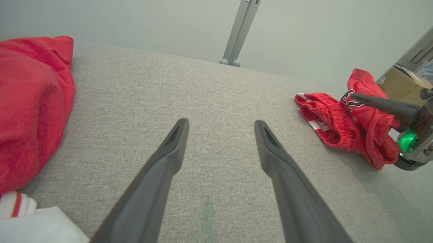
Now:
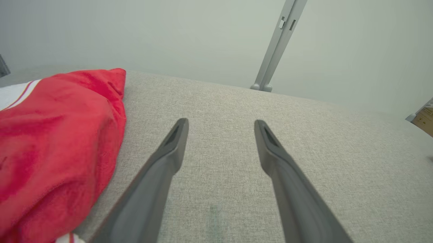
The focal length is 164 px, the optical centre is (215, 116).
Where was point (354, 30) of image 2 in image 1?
[315, 7]
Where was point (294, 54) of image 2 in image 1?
[260, 29]
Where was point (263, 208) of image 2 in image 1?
[211, 163]
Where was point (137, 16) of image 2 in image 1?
out of view
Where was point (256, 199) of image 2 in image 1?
[205, 156]
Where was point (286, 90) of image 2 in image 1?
[253, 66]
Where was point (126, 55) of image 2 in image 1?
[81, 25]
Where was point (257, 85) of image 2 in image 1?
[226, 61]
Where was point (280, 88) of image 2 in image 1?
[247, 61]
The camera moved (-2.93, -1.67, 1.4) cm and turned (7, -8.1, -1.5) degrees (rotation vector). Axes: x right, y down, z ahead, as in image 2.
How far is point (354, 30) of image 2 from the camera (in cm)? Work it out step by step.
In image 1: (315, 7)
Lens distortion: too large to triangulate
Estimated depth ≈ 56.0 cm
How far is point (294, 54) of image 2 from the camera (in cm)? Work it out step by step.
In image 1: (260, 29)
Lens distortion: small
Corrected for the turn = (260, 29) rotated by (-7, 8.1, 1.5) degrees = (285, 51)
Shift in x = 285 − 294 = -9 px, too small to triangulate
Estimated depth ≈ 61.3 cm
